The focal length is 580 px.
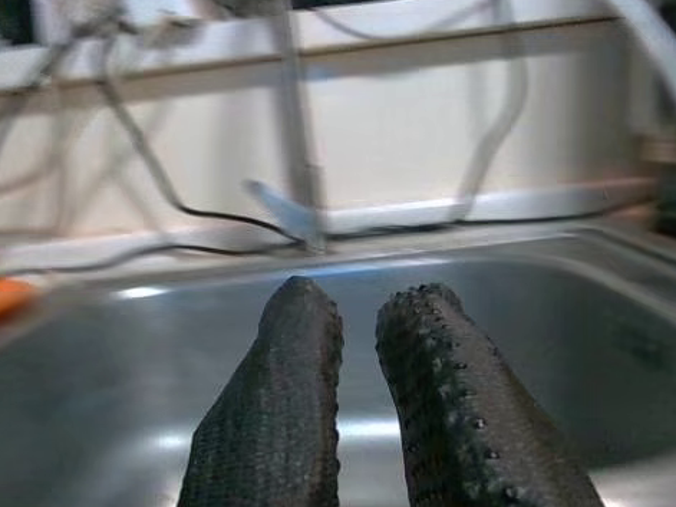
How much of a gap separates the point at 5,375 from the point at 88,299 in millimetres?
103

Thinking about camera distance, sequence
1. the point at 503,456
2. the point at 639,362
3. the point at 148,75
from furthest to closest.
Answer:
1. the point at 148,75
2. the point at 639,362
3. the point at 503,456

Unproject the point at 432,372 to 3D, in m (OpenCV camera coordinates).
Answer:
(0.012, 0.015, 0.074)

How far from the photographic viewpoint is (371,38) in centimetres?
55.0

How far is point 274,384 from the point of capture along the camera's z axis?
0.067m

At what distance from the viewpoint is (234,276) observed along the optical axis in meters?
0.537

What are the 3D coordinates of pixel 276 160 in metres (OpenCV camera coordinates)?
(-0.066, -0.099, 0.607)

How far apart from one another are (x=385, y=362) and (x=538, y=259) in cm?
41.9

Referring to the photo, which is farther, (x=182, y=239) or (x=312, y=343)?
(x=182, y=239)

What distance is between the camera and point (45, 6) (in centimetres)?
61.1

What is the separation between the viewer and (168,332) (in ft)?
1.740

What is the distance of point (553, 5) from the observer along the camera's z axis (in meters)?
0.536

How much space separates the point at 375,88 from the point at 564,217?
0.775ft

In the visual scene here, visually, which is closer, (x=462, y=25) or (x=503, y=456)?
(x=503, y=456)

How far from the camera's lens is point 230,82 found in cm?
58.8

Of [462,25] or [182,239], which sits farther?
[182,239]

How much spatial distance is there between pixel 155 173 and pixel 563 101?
0.431 meters

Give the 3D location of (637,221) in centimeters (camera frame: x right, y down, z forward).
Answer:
(27.5, -2.9, 52.8)

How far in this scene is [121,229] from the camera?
63.5 centimetres

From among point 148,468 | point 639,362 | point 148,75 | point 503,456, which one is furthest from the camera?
point 148,75

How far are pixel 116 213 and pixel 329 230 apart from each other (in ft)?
0.784

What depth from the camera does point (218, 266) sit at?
56.3 cm

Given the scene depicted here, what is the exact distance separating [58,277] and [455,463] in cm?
60.8
